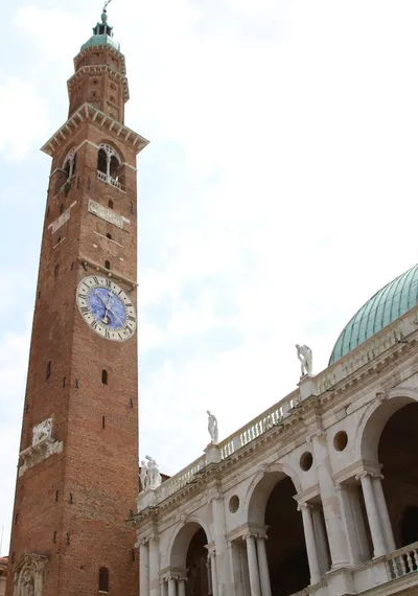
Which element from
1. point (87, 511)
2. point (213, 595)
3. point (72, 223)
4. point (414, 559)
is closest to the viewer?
point (414, 559)

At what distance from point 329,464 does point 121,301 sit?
18.7 meters

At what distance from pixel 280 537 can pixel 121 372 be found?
1158 cm

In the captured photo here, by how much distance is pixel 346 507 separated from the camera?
20841mm

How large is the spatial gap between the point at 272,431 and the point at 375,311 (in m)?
8.37

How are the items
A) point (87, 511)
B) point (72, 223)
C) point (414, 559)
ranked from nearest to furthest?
point (414, 559), point (87, 511), point (72, 223)

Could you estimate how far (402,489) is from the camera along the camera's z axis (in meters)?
24.7

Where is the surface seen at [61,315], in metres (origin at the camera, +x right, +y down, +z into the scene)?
(-7.31, 0.85, 36.18)

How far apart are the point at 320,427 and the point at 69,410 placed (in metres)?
13.6

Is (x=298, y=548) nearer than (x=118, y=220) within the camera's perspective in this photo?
Yes

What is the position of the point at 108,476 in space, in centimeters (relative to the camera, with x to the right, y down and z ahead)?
(-442, 781, 3214)

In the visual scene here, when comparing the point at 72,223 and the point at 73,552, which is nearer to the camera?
the point at 73,552

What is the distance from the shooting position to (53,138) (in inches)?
1788

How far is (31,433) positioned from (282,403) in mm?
14525

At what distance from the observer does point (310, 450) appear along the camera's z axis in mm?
22675

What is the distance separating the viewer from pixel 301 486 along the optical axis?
22513 mm

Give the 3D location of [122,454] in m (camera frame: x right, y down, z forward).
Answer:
(-3.92, 7.10, 33.35)

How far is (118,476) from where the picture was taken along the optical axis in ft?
107

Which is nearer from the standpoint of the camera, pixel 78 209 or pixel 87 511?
pixel 87 511

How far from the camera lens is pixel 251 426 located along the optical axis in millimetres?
25865

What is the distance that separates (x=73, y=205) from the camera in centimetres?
4010

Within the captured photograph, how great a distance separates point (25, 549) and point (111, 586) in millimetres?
4113

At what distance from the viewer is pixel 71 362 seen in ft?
110
